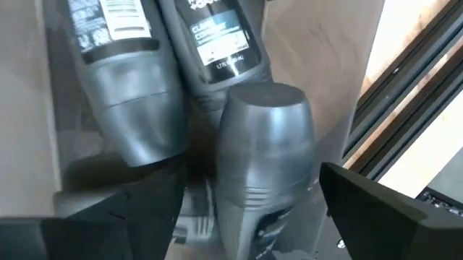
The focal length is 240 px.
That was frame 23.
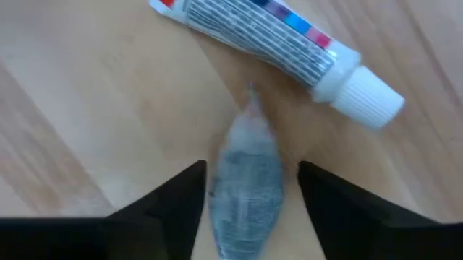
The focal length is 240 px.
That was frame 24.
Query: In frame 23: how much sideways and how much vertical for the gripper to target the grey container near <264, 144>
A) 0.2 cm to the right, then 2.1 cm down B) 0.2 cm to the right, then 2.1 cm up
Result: B) 0.2 cm to the right, then 2.1 cm up
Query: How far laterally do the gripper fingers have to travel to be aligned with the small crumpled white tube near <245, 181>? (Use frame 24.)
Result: 0.5 cm to the left.
